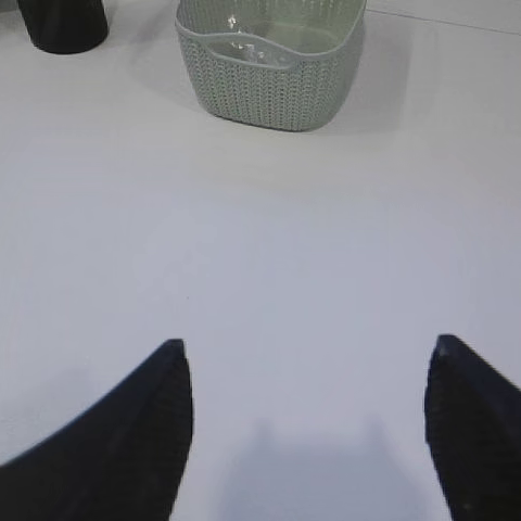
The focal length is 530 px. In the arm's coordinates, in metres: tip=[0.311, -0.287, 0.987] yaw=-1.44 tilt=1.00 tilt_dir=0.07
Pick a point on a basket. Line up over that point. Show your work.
Basket: at (272, 77)
Going straight down, the gripper lands at: (265, 496)
Offset right in the image ≈ -0.004 m
Offset up in the image ≈ 0.314 m
Image right, in the arm's axes = (cos(yaw), sin(yaw)) = (cos(-1.44), sin(-1.44)) = (0.130, -0.991)
Image up, in the arm's axes = (-sin(yaw), cos(yaw)) = (0.991, 0.130)
Move = offset right × image right + offset up × image up = -0.004 × (0.130, -0.991) + 0.314 × (0.991, 0.130) = (0.311, 0.045) m
Goal = tip + move = (0.311, -0.287) + (0.311, 0.045) = (0.622, -0.242) m
Distance to move = √(0.311² + 0.045²) = 0.314 m
Already lined up (within 0.02 m)? 0.314 ≥ 0.02, so no
